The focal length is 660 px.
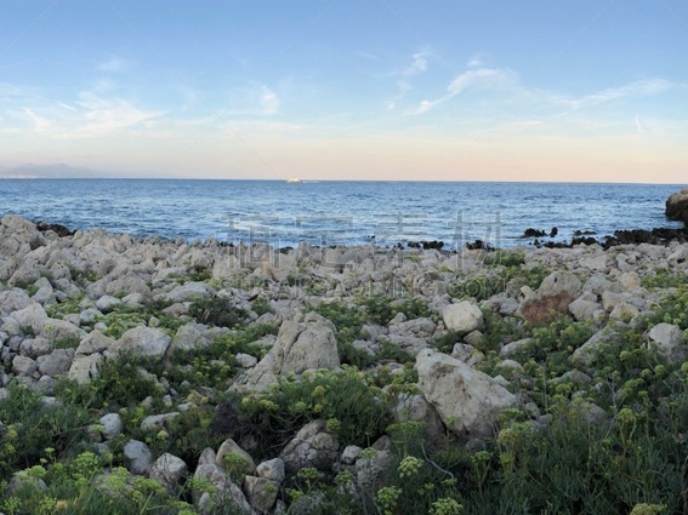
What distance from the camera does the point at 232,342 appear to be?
746cm

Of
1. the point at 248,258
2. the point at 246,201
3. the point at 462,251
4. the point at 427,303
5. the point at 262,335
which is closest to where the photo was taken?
the point at 262,335

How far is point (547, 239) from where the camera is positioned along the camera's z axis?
92.1 ft

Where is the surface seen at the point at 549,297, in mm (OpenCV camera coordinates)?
(2739, 535, 8781)

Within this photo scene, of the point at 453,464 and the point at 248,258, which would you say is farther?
the point at 248,258

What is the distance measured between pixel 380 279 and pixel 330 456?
8254mm

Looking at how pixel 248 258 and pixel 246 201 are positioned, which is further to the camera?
pixel 246 201

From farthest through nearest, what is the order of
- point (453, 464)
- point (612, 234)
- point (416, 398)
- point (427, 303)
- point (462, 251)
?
1. point (612, 234)
2. point (462, 251)
3. point (427, 303)
4. point (416, 398)
5. point (453, 464)

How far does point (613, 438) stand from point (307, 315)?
492cm

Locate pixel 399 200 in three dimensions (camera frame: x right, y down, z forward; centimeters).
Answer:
(578, -589, 6831)

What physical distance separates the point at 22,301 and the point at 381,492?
686 centimetres

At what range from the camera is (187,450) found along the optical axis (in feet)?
15.9

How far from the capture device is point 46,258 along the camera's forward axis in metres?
12.5

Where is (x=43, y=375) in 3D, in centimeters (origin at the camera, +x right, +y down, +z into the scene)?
(-295, 115, 658)

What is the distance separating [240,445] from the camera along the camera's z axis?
16.0ft

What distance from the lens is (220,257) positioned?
46.1 feet

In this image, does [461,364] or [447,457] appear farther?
[461,364]

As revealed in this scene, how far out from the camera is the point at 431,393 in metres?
4.96

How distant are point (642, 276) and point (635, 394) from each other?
21.7 feet

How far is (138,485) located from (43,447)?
1700mm

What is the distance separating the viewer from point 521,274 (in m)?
11.8

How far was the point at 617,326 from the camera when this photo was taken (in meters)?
6.91

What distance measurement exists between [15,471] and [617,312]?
20.5 ft
